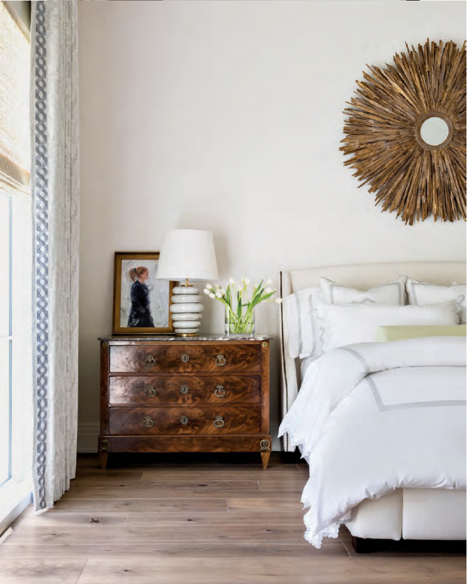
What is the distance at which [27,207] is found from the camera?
288 cm

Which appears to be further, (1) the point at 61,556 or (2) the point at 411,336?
(2) the point at 411,336

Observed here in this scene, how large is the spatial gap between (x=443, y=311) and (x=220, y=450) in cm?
141

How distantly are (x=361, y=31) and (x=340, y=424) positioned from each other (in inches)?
108

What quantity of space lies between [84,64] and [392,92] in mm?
1939

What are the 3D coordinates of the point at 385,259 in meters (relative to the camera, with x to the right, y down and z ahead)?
(0.96, -0.20, 3.78)

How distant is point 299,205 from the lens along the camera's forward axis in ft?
12.4

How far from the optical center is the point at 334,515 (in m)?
1.97

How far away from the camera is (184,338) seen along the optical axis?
10.8 ft

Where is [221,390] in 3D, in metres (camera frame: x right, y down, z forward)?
(-0.07, 0.54, 3.26)

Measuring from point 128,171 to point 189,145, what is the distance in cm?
42

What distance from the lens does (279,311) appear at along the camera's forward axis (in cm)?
362

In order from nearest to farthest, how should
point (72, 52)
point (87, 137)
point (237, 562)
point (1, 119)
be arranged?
point (237, 562), point (1, 119), point (72, 52), point (87, 137)

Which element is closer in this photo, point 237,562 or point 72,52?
point 237,562

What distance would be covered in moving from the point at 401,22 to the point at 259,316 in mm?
2071

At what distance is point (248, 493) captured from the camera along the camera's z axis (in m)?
2.82

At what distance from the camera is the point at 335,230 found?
3779 mm

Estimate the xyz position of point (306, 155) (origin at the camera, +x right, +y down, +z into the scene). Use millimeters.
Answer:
(463, -866, 3777)

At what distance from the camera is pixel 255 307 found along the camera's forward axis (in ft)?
12.3

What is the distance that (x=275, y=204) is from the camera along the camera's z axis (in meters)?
3.77

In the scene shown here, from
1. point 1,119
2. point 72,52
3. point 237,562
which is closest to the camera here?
point 237,562

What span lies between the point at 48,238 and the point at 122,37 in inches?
70.5

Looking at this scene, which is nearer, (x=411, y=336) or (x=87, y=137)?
(x=411, y=336)
